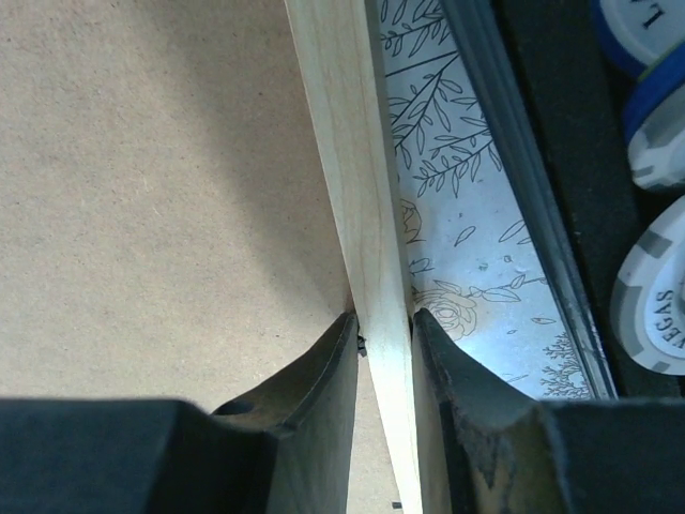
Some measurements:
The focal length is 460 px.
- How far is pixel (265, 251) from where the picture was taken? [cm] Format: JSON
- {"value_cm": 14.5}
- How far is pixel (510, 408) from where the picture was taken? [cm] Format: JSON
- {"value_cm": 6.9}
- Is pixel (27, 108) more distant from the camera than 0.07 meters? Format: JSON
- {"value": true}
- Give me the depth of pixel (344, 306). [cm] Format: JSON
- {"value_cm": 15.5}
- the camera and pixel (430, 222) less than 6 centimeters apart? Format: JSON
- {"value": false}
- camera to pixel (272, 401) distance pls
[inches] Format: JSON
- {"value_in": 3.1}
